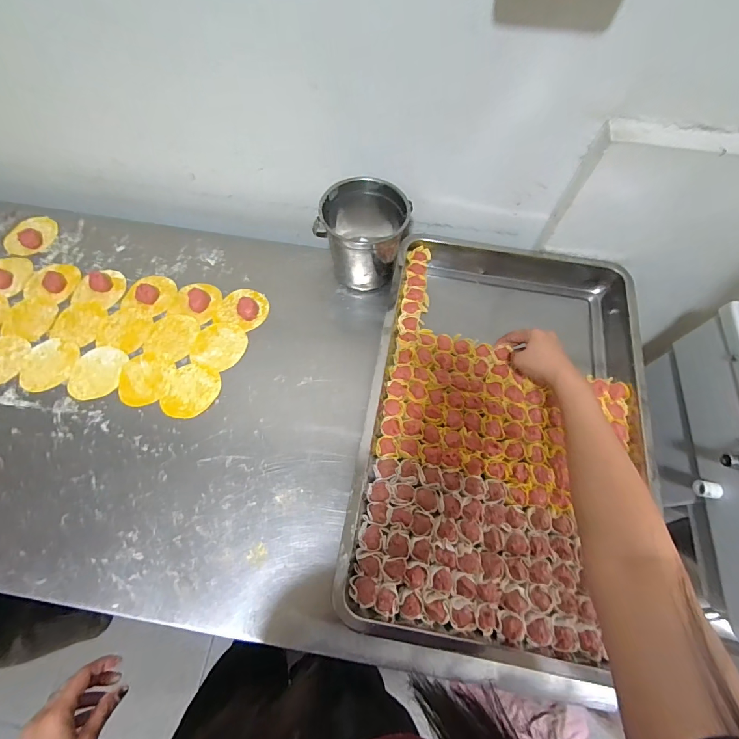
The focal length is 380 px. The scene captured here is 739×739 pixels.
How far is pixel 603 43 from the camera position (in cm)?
42.4

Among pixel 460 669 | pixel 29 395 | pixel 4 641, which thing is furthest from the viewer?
pixel 4 641

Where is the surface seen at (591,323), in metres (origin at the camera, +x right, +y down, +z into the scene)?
(0.375, -0.078, 0.647)

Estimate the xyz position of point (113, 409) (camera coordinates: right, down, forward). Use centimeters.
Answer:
(-37.9, 5.9, 56.5)

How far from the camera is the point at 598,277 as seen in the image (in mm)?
701

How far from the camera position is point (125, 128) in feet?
2.093

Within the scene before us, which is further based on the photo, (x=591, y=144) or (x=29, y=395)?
(x=29, y=395)

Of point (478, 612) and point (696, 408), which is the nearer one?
point (478, 612)

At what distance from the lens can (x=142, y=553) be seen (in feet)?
1.607

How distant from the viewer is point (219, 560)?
1.603 ft

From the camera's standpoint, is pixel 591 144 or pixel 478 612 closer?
pixel 478 612

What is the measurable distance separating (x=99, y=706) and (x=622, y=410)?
0.729 metres

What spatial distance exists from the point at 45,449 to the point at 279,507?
339 millimetres

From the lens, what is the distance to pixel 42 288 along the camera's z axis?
25.16 inches

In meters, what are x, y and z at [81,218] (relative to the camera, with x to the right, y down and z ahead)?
(-0.529, -0.278, 0.702)

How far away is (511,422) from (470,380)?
83mm

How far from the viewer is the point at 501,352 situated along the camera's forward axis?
0.581m

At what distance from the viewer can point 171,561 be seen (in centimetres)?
48.5

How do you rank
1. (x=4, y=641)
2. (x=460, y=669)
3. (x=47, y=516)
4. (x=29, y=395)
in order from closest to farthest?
(x=460, y=669)
(x=47, y=516)
(x=29, y=395)
(x=4, y=641)

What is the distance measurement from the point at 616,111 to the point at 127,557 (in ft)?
2.730

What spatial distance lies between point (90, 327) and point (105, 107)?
366 mm

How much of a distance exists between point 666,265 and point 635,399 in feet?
0.821

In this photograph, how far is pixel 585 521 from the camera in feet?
1.179
